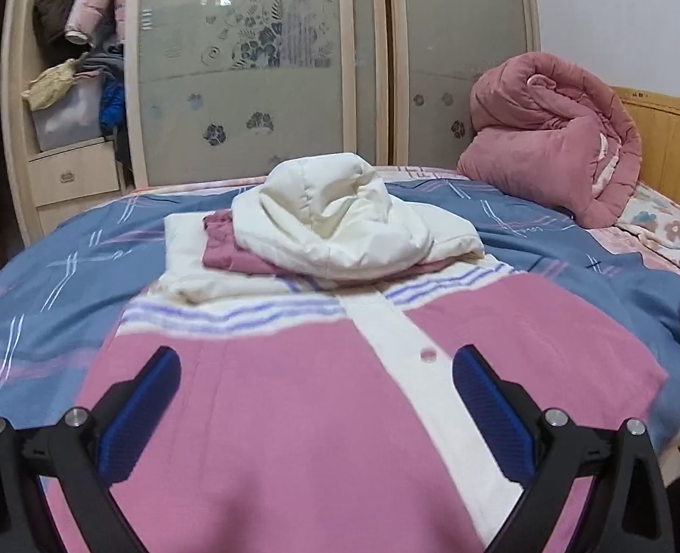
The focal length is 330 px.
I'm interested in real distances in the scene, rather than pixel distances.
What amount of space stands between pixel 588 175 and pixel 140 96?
4.699ft

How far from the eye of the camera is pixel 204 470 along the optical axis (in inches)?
6.55

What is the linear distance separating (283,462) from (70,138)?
1371 millimetres

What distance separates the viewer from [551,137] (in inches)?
30.33

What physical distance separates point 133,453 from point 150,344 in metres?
0.23

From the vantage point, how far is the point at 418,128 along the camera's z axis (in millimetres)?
1224

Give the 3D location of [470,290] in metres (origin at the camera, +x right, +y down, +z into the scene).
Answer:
(0.159, 0.019, 0.382)

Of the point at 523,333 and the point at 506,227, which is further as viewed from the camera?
the point at 506,227

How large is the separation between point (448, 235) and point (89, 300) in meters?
0.50

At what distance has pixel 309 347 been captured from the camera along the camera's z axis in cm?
29.4

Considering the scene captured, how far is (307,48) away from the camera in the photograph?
96.3 centimetres

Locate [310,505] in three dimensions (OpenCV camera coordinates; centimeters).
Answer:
(-1.4, 13.2, 15.6)

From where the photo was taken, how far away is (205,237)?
422 mm

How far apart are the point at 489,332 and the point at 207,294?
1.011ft

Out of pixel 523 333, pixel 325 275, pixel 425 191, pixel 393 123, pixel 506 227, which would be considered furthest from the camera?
pixel 393 123

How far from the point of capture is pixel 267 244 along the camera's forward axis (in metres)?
0.39

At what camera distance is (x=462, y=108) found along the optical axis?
123.8 centimetres

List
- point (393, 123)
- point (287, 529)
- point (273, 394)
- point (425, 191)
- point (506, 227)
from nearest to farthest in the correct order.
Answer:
point (287, 529)
point (273, 394)
point (506, 227)
point (425, 191)
point (393, 123)

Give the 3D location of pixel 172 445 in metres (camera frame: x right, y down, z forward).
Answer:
(-0.107, 0.114, 0.177)

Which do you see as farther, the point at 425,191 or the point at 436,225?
the point at 425,191

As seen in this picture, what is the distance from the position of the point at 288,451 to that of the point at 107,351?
0.19 metres

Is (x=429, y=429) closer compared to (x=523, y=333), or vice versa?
(x=429, y=429)

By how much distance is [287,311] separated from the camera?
351 mm
